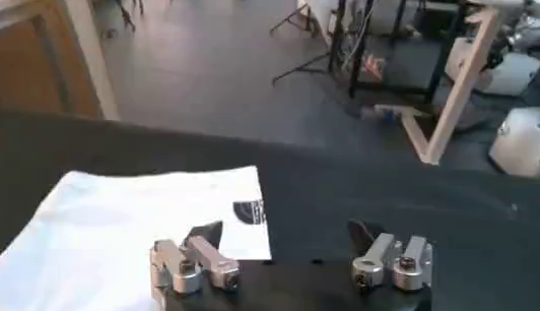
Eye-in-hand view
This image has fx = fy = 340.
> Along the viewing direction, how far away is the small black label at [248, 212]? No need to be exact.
30 cm
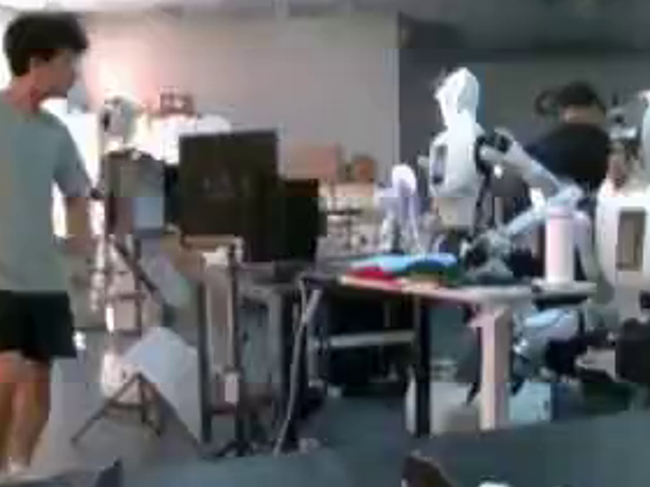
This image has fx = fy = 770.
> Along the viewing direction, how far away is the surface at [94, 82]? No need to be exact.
745 cm
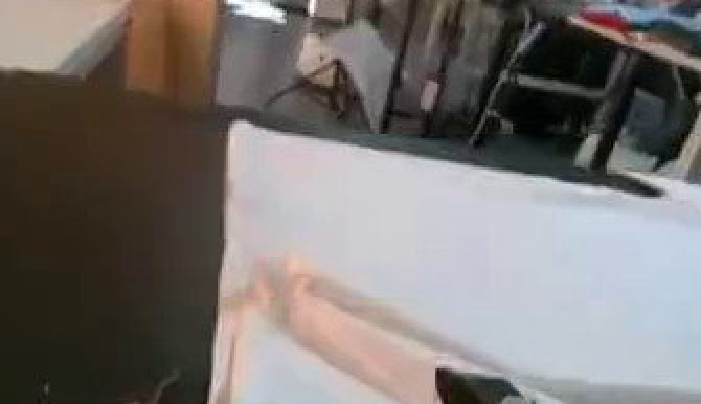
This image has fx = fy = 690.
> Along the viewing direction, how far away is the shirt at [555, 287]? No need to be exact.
42 cm
